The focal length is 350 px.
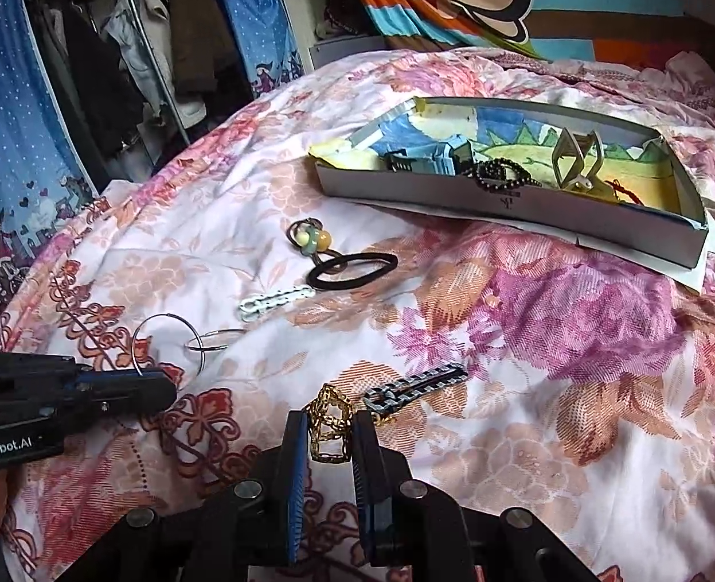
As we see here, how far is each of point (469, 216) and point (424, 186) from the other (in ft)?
0.140

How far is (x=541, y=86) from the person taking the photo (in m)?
0.630

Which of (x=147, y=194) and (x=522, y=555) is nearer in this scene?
(x=522, y=555)

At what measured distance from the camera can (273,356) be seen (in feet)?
0.593

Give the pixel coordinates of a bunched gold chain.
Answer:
(330, 421)

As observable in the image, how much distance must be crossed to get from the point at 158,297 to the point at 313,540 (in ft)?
0.642

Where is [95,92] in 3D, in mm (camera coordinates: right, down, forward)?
(-721, -610, 683)

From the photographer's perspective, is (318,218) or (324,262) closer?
(324,262)

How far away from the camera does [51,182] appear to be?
65.1cm

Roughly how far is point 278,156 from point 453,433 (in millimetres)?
351

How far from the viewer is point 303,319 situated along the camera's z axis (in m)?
0.200

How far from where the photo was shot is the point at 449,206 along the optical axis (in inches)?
10.69

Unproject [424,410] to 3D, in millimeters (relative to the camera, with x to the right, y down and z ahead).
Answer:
(34, 57, 163)

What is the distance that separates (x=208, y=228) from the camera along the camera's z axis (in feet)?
1.024

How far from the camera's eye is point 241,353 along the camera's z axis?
17.9cm

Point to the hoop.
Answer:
[161, 340]

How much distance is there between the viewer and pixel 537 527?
59 millimetres

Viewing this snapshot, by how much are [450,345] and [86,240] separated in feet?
1.367

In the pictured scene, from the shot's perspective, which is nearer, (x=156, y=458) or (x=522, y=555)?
(x=522, y=555)
